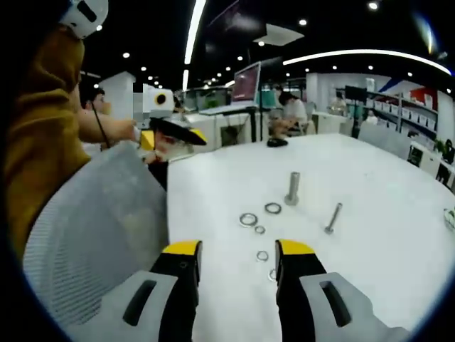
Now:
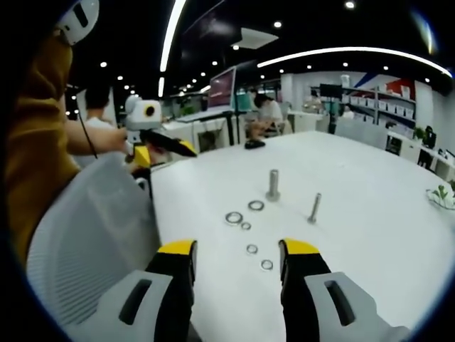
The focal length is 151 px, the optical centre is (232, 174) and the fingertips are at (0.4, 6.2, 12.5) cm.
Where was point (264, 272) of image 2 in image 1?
[271, 282]
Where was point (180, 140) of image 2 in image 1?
[190, 128]
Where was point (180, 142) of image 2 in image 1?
[190, 130]
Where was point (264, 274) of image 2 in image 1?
[271, 284]
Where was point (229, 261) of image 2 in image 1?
[238, 265]
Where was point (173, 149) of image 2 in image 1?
[183, 138]
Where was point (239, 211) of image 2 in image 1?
[255, 213]
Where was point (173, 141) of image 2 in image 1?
[183, 129]
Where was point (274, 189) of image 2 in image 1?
[293, 193]
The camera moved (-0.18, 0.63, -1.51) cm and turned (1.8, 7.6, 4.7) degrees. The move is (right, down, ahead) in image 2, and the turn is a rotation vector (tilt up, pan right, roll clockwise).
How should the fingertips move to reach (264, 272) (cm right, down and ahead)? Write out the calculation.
Match in image 1: (271, 282)
Lens distortion: too large to triangulate
Depth: about 16.9 cm
Right of the camera: about 4.3 cm
Down from the camera: about 13.2 cm
From the fingertips = (right, down, depth) - fingertips = (4.3, 13.2, 16.9) - (0.4, 6.2, 12.5) = (3.9, 7.0, 4.4) cm
If I closed now, would that point be between the fingertips? no
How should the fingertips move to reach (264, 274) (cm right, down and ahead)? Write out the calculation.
Match in image 1: (271, 284)
Lens distortion: too large to triangulate
Depth: about 16.5 cm
Right of the camera: about 4.3 cm
Down from the camera: about 13.3 cm
From the fingertips = (right, down, depth) - fingertips = (4.3, 13.3, 16.5) - (0.4, 6.2, 12.5) = (3.9, 7.1, 4.0) cm
If I closed now, would that point be between the fingertips? no
